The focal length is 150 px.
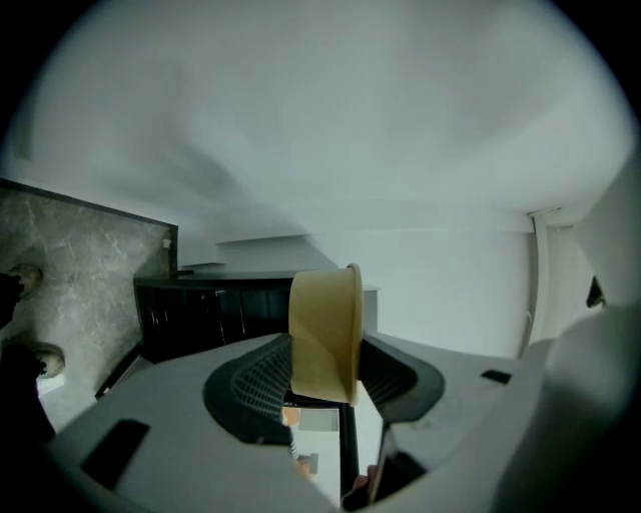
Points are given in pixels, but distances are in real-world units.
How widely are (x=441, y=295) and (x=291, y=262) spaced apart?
2.762ft

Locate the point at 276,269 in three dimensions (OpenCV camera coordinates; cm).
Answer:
(-23.1, 6.4, 75.0)

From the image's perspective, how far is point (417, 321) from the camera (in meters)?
0.72

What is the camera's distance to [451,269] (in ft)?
2.30

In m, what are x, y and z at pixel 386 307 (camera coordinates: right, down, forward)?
(0.332, 0.264, 0.732)

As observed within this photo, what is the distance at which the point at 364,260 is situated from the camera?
0.73 meters

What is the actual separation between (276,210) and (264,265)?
28.1 centimetres

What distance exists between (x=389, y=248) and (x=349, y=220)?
248 millimetres

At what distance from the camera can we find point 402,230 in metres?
0.71

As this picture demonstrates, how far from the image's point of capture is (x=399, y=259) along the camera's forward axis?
2.359ft

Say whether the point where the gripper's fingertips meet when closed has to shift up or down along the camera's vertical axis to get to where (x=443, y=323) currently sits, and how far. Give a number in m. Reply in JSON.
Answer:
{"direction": "down", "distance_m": 0.339}

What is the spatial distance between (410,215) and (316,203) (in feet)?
1.51

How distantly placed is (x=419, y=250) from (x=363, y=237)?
1.021 feet

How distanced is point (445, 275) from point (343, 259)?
1.938 ft

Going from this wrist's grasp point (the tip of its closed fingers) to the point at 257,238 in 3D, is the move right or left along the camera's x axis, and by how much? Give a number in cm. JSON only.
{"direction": "left", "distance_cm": 33.8}

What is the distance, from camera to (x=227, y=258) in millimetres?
750

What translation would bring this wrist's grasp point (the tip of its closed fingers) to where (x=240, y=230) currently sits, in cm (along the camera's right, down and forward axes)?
(-41.3, -18.0, 58.3)

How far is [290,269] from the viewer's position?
0.75 meters

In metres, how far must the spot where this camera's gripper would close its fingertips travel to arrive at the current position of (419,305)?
0.83

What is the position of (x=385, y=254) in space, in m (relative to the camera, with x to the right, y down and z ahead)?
(0.313, -0.007, 0.722)

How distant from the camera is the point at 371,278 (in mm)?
733

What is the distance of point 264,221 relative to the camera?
69.1 centimetres
